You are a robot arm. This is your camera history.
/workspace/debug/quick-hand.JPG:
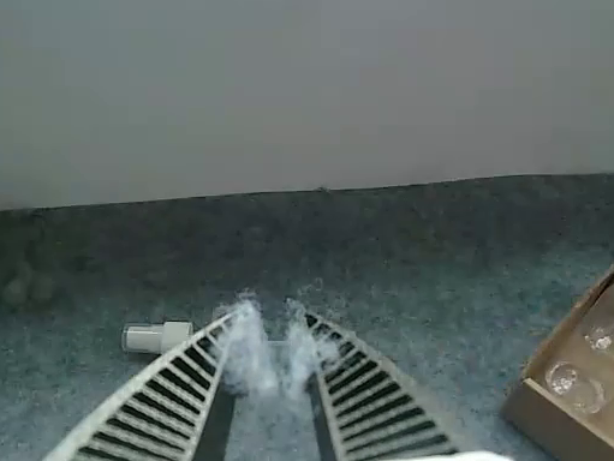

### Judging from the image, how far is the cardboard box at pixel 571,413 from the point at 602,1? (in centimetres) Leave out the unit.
31.9

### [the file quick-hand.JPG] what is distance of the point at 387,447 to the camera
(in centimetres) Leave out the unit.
8.8

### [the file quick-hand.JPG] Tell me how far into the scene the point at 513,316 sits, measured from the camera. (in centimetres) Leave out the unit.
40.7

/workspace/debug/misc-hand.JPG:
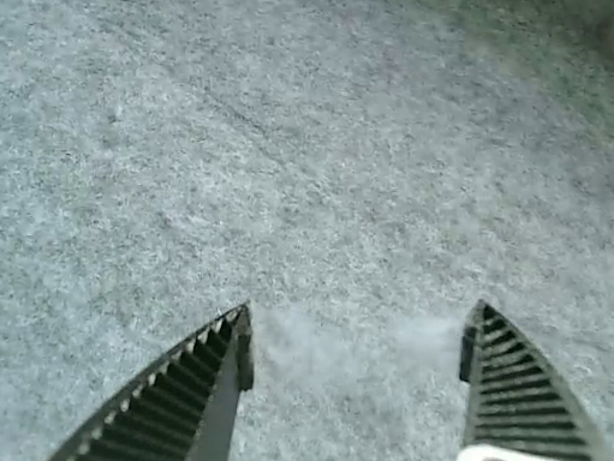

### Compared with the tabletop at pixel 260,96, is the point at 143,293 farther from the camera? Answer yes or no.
No

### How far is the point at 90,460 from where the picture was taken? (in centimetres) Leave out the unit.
8.1

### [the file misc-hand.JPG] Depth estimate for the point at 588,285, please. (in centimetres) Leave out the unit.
24.2

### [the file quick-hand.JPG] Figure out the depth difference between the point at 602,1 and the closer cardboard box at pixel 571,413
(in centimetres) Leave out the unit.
12.9

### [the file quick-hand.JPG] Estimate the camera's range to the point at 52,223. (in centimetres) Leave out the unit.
41.9

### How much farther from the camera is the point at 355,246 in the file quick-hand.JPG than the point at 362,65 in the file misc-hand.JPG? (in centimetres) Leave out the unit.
16.8

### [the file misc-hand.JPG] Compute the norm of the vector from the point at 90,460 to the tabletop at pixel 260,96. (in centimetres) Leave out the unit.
19.2

